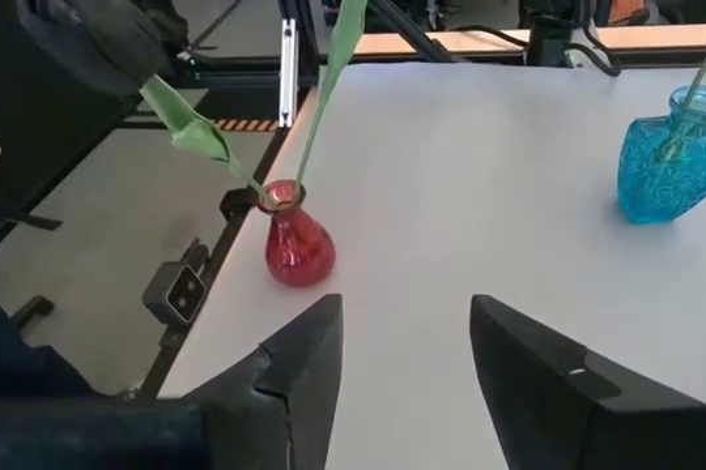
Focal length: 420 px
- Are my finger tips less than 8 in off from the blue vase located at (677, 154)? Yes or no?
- no
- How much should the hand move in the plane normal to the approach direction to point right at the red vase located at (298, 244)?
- left 3.0 in / down 3.5 in
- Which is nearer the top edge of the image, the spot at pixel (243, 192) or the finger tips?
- the spot at pixel (243, 192)
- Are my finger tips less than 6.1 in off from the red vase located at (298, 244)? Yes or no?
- no
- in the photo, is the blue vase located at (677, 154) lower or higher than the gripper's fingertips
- higher
